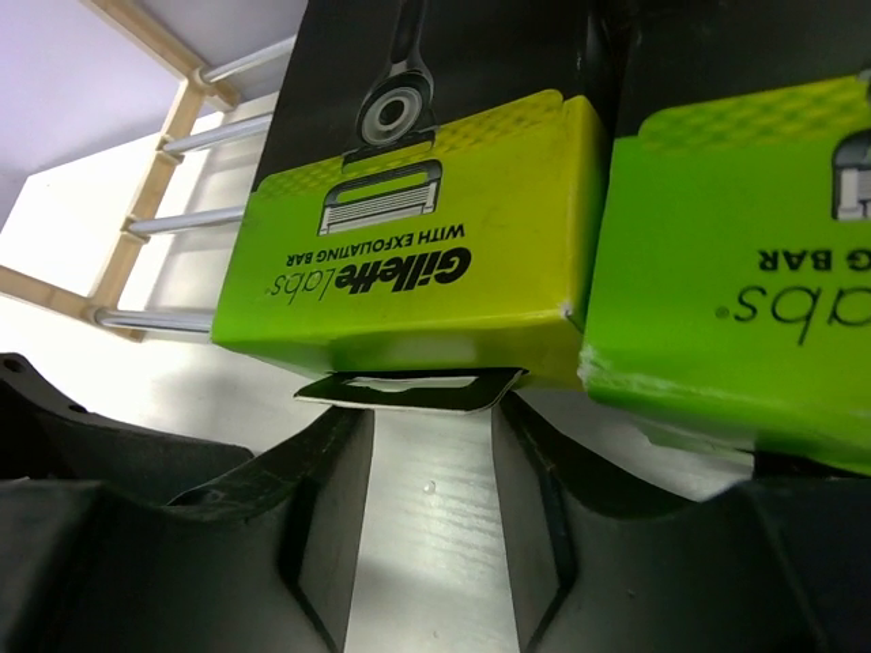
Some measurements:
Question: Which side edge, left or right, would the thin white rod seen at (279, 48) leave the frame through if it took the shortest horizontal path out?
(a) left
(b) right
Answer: a

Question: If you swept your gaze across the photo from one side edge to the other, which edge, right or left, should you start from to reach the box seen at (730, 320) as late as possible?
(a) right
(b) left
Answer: b

